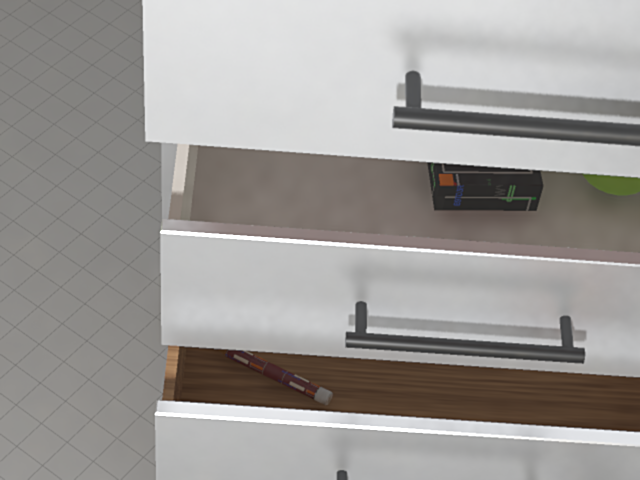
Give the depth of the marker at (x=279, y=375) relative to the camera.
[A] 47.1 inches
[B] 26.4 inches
A
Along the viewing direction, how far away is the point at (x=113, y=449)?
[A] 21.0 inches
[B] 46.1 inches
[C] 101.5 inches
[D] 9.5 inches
B
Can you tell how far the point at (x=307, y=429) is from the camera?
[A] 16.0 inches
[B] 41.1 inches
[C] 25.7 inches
B
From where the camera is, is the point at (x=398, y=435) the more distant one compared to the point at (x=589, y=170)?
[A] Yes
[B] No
A
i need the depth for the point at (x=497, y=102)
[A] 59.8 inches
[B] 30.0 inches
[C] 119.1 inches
B
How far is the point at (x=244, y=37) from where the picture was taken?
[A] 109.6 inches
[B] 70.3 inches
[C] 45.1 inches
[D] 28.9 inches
D
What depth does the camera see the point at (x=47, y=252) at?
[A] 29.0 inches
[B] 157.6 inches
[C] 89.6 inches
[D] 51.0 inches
D
